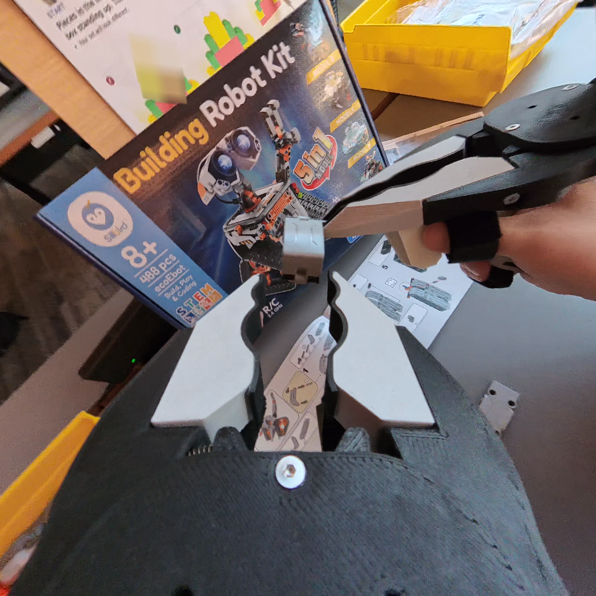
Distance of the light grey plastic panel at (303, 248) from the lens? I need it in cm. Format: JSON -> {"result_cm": 14.7}
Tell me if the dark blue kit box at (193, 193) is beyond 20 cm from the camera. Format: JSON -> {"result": true}
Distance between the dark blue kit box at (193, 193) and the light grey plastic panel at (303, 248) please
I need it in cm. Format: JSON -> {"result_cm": 15.6}
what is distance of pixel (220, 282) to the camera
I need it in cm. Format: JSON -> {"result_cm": 27.9}
